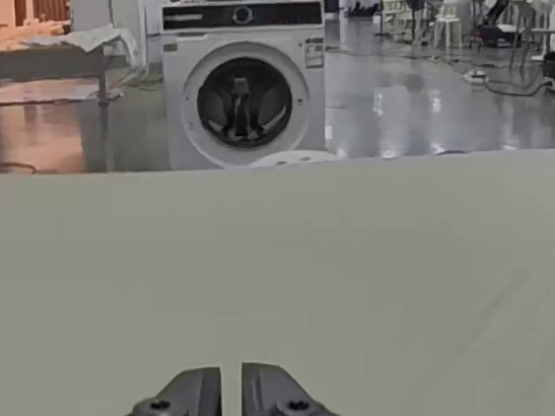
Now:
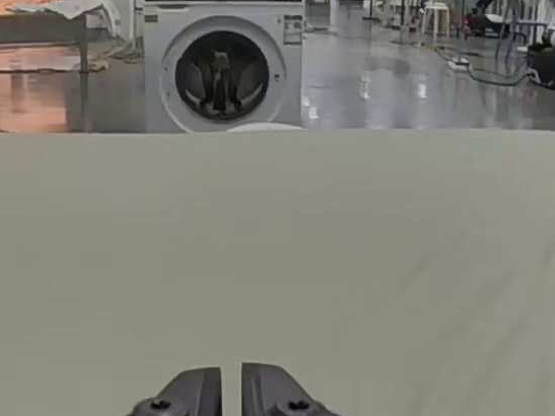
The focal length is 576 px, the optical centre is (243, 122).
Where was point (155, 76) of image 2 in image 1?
[177, 106]
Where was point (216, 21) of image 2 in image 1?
[236, 48]
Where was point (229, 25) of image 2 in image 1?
[249, 51]
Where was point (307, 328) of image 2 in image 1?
[389, 384]
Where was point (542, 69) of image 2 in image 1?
out of view
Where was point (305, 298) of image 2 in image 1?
[381, 351]
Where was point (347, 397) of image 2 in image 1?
out of view
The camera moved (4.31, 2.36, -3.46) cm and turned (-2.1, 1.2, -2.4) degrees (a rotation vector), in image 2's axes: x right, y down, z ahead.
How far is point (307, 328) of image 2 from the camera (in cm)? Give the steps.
Same point in image 1: (389, 384)
Lens distortion: too large to triangulate
Depth by eye ≈ 45.3 cm
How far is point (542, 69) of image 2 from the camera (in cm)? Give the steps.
Same point in image 1: out of view, so can't triangulate
Depth by eye ≈ 445.8 cm
